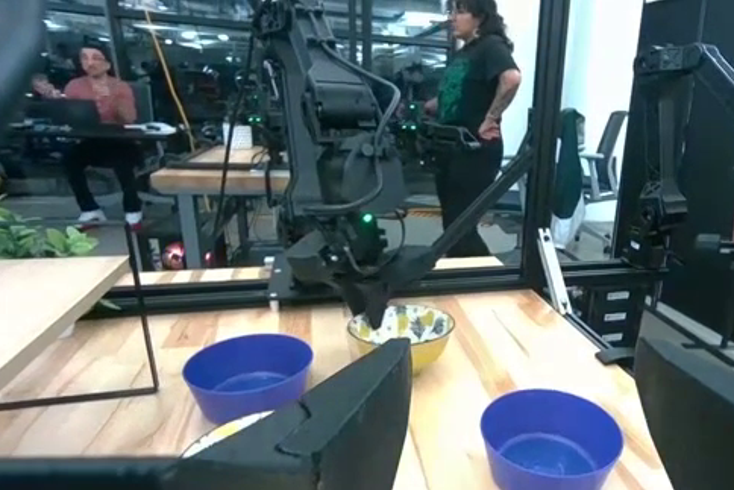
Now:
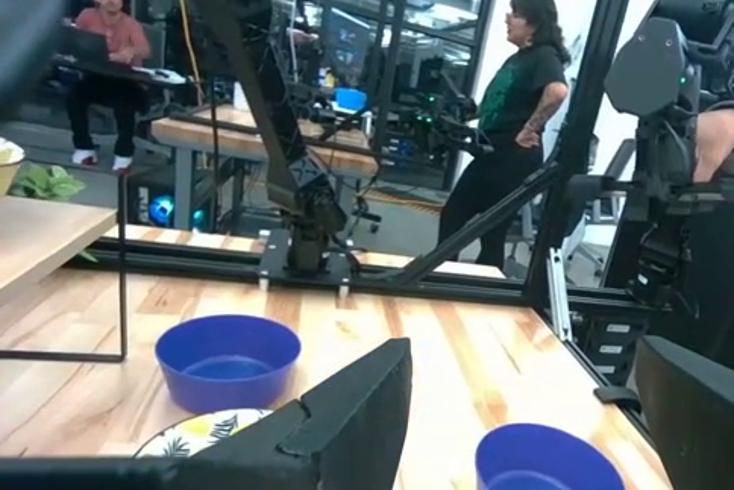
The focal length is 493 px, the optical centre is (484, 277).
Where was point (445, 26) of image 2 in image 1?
[418, 32]
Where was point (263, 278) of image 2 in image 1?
[272, 300]
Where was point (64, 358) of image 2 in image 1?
[105, 397]
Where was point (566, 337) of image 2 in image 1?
[566, 310]
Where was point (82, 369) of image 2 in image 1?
[122, 403]
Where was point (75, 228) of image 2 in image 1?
[91, 279]
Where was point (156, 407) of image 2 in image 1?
[192, 425]
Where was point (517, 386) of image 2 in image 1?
[522, 361]
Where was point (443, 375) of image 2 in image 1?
[450, 361]
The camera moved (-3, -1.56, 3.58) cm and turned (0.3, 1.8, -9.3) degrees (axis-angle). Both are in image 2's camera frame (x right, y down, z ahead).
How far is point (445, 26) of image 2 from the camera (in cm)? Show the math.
Same point in image 1: (418, 32)
Lens distortion: small
Without the rotation = (418, 32) rotated by (-0.3, -1.8, 9.3) degrees = (443, 26)
Shift in x = 443 − 445 = -2 px, too small to triangulate
Estimated depth ≈ 377.9 cm
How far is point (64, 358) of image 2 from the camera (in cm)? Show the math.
Same point in image 1: (105, 397)
Lens distortion: small
Without the rotation = (105, 397) rotated by (-0.3, -1.8, 9.3) degrees = (64, 337)
Shift in y = 337 − 358 = -21 px
Pixels from centre = 337 − 277 = 60 px
Depth = (focal length × move down − pixels from centre × move ahead) ÷ shift = (493 × (-1.56) − 60 × 3.58) ÷ (-21) = (-769.08 − 214.8) ÷ (-21) = -983.88 ÷ (-21) = 46.9 cm
